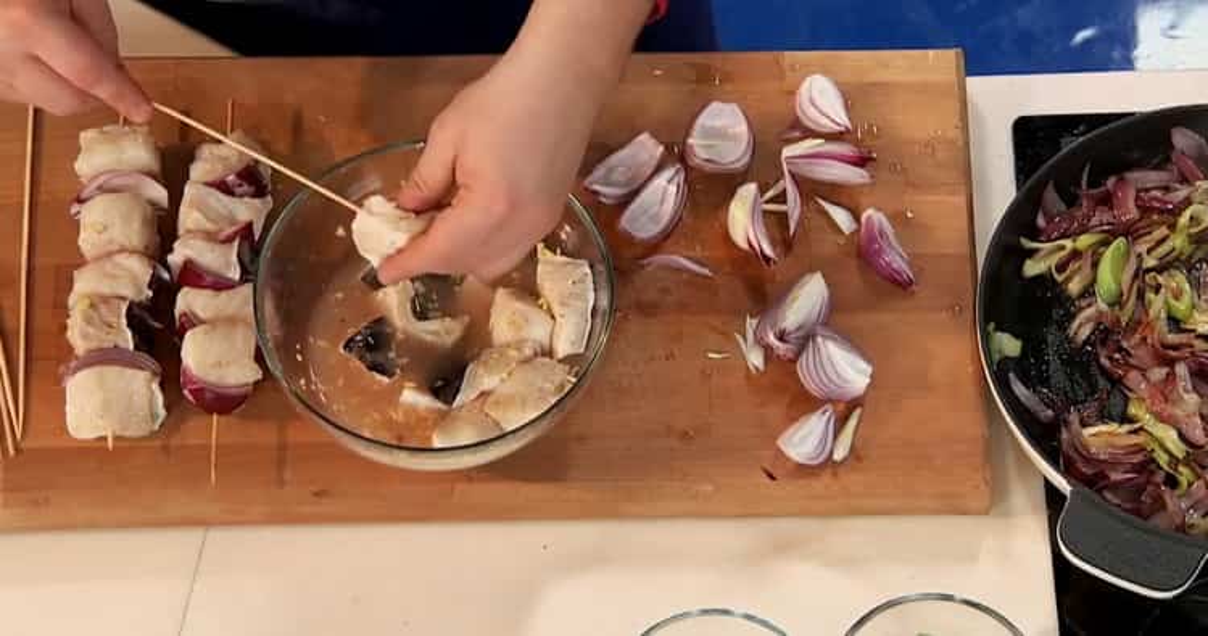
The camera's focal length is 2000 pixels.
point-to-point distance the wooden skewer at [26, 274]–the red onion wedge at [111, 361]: 0.1 m
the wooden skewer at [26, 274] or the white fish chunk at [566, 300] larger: the wooden skewer
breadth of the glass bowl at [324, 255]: 0.2 m
